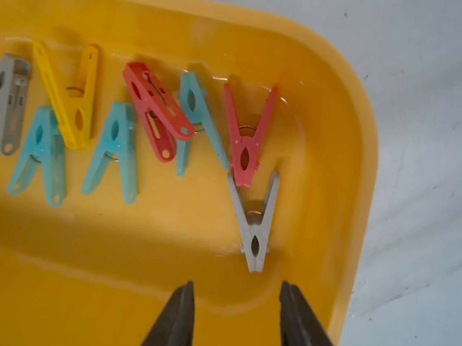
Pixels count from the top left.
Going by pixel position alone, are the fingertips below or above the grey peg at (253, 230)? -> below
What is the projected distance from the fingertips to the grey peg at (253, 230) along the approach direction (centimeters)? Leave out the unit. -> 6.1
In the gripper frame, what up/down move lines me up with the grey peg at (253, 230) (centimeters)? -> 2.6 down
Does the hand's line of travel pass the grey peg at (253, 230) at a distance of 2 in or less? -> yep
